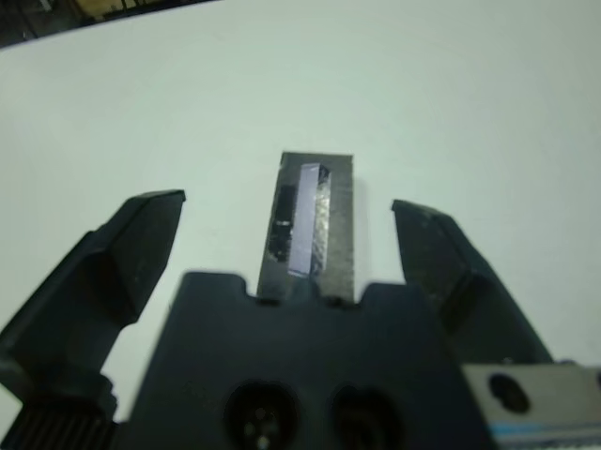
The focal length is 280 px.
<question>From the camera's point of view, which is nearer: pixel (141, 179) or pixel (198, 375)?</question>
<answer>Pixel (198, 375)</answer>
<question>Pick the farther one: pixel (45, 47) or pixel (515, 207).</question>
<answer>Pixel (45, 47)</answer>
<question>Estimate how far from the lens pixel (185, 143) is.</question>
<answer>About 0.288 meters</answer>
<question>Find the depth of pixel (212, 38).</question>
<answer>About 0.402 meters</answer>
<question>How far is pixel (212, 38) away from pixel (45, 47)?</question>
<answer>About 0.286 meters</answer>
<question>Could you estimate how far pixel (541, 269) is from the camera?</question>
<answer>About 0.202 meters</answer>
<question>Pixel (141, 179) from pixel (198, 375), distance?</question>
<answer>About 0.265 meters</answer>
